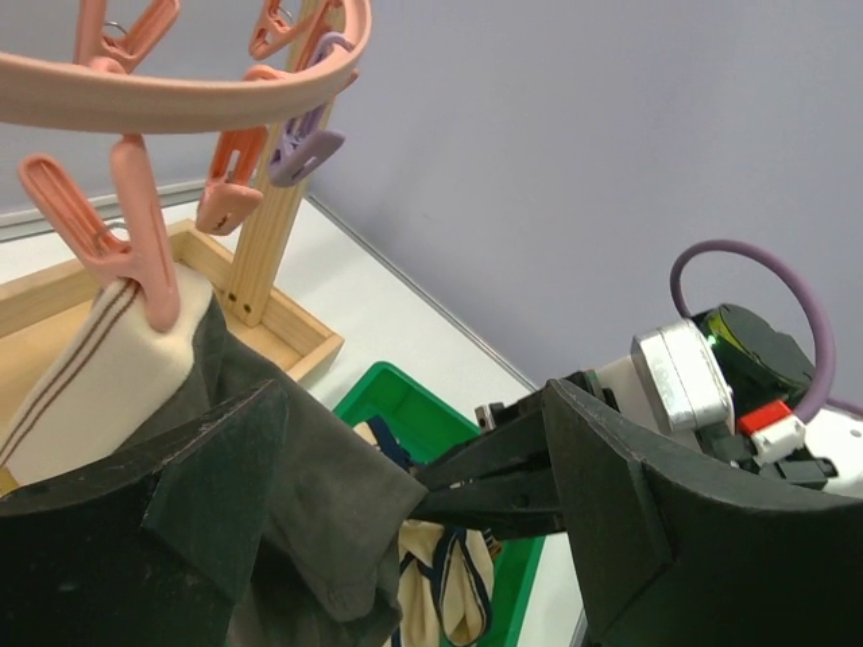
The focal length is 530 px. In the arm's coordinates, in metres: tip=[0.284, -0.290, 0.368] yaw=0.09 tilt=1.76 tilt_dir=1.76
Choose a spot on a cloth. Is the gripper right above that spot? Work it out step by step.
Cloth: pixel (297, 499)
Where the gripper would land: (273, 602)
Offset right in the picture ≈ -0.008 m, after correcting for the viewing angle (in raw pixels, the point is right of the landing spot)
Offset up in the picture ≈ 0.027 m
Picture right, in the arm's axes = (cos(yaw), sin(yaw)) = (cos(0.09), sin(0.09)) = (0.996, 0.090)
Picture up, in the arm's axes = (-sin(yaw), cos(yaw)) = (-0.090, 0.996)
Move = offset right · picture right + offset up · picture up = -0.008 · (0.996, 0.090) + 0.027 · (-0.090, 0.996) = (-0.010, 0.026) m
Target = tip + move = (0.284, -0.290) + (-0.010, 0.026) = (0.274, -0.264) m
Distance to move = √((-0.010)² + 0.026²) = 0.028 m
Lined up (within 0.02 m)? 0.028 ≥ 0.02, so no
